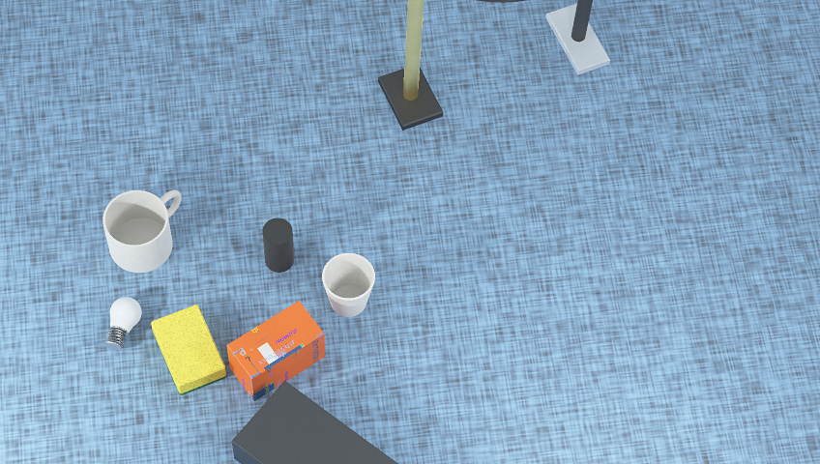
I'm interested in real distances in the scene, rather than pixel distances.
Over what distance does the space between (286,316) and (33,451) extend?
1.261ft

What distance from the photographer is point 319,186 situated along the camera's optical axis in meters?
2.655

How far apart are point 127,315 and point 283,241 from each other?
23.8cm

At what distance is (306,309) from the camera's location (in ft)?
8.120

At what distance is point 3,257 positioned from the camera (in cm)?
258.4

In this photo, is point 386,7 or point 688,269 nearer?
point 688,269

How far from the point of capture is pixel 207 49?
108.76 inches

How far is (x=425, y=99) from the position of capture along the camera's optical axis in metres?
2.715

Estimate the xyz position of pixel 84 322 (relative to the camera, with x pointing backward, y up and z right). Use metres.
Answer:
(-2.539, -0.126, -0.453)

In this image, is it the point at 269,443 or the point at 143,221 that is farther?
the point at 143,221

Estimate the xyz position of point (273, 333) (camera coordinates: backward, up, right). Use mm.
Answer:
(-2455, -137, -184)

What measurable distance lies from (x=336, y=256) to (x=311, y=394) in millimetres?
193

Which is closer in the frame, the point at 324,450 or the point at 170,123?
the point at 324,450

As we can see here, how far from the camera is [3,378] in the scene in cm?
249.5

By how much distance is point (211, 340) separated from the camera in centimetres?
249.4

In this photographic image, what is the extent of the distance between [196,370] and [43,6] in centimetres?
67.9

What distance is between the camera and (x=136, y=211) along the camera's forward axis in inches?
102.30
